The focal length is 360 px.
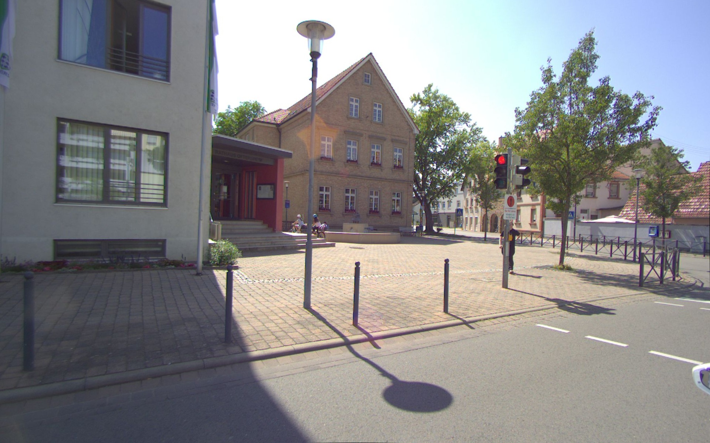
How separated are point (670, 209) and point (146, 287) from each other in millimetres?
40927

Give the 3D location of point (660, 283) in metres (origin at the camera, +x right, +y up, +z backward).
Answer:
(8.47, -1.60, -10.18)

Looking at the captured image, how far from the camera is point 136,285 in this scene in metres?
6.82

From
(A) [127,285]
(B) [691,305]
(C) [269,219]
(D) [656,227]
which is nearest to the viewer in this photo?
(A) [127,285]

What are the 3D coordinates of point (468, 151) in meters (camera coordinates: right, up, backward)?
(12.35, 7.75, -40.52)

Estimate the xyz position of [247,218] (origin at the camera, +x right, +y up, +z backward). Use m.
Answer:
(-5.31, 0.25, -17.63)

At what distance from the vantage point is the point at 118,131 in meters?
9.63

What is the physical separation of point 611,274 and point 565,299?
6.02 m

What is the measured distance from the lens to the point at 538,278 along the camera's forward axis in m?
10.2

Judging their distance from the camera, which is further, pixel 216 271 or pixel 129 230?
pixel 129 230

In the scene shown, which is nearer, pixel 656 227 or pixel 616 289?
pixel 616 289

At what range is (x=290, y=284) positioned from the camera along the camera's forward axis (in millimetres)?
7811

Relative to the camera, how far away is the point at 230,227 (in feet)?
53.1

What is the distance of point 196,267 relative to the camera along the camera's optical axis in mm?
8274

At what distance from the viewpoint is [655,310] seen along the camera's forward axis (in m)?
6.67

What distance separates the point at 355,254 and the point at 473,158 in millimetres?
27945

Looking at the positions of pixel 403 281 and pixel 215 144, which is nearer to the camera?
pixel 403 281

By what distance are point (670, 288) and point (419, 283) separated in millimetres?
7059

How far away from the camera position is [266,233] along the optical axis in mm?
15136

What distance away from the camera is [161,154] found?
32.8 ft

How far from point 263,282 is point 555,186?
10750mm

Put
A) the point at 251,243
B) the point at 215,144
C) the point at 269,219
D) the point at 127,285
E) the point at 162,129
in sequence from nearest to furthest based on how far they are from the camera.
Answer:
1. the point at 127,285
2. the point at 162,129
3. the point at 251,243
4. the point at 215,144
5. the point at 269,219

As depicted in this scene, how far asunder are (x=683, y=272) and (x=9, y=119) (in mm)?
20955
